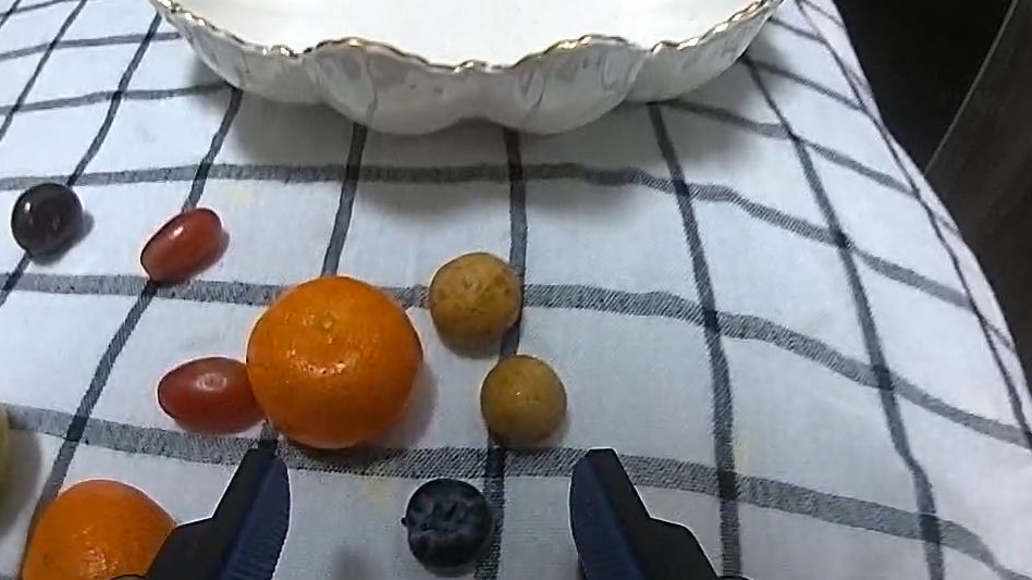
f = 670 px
- Could you tell me the width of the dark blueberry at (446, 519), in centimetres?
- Just about 2 cm.
- Please tell me the depth of the dark blueberry at (446, 519) as seen from the camera. Report lengths in centimetres.
- That's 15 cm.
- So how far away from us is the checked cloth at (760, 307) in this picture, in centimetres?
- It's roughly 19 cm from the lens.
